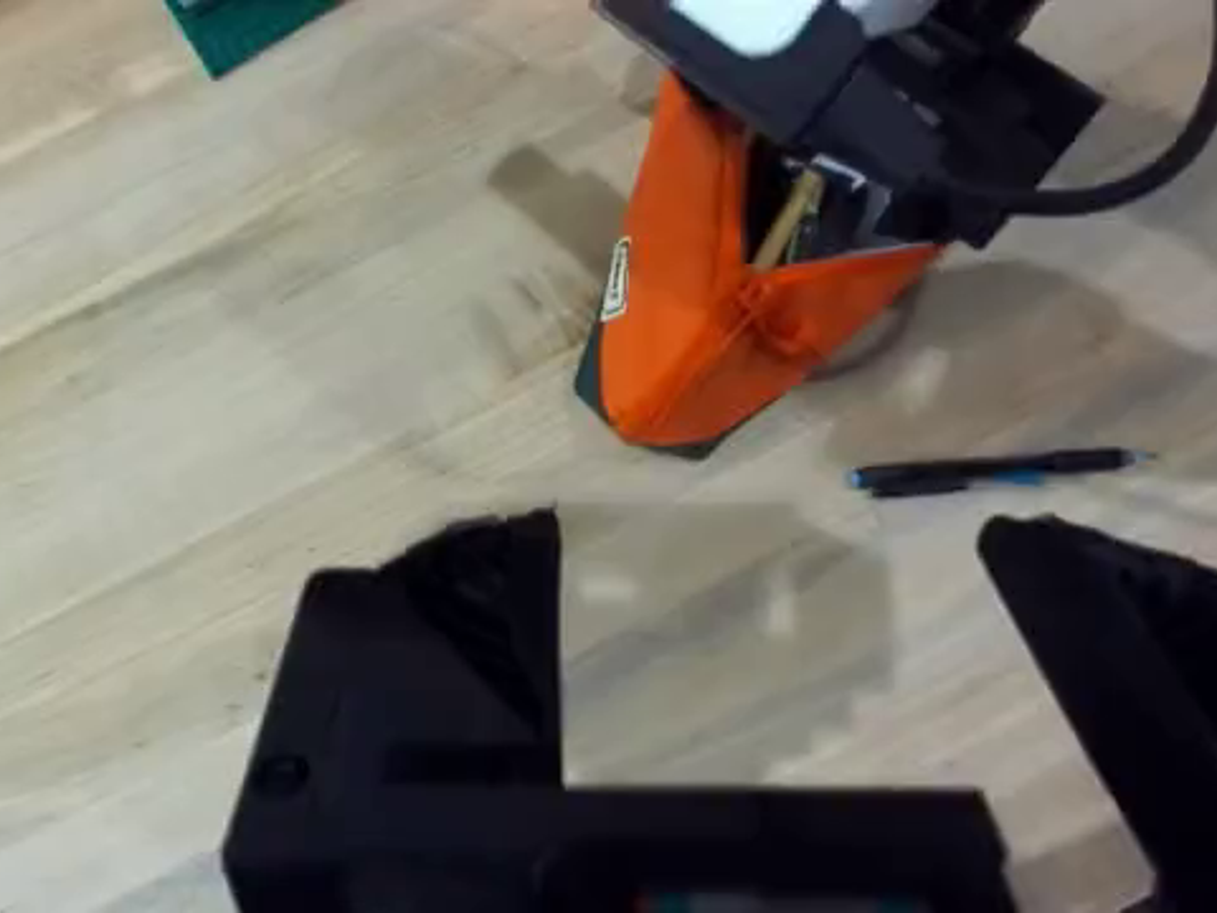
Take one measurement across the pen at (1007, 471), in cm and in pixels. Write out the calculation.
Physical size: about 13.7 cm
Edges: (853, 483), (1134, 462)
Apparent size = sqrt((1134 - 853)^2 + (483 - 462)^2) = 282 px
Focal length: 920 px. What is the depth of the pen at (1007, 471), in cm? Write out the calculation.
Depth = focal length * physical size / apparent size = 920 * 13.7 / 282 = 44.7 cm
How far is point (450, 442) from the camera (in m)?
0.47
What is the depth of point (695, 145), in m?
0.41
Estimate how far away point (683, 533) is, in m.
0.46
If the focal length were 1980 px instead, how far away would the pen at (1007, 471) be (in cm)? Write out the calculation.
Depth = focal length * physical size / apparent size = 1980 * 13.7 / 282 = 96.2 cm
